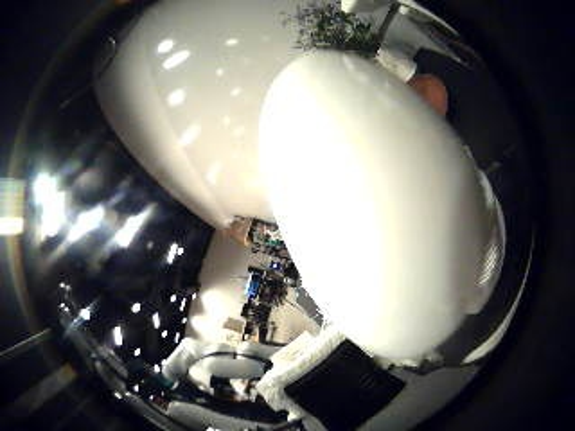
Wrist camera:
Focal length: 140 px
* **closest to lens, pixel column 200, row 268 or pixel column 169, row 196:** pixel column 169, row 196
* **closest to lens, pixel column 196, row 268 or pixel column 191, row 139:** pixel column 191, row 139
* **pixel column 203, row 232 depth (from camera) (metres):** 5.47
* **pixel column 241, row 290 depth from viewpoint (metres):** 5.12
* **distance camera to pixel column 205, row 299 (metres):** 4.73
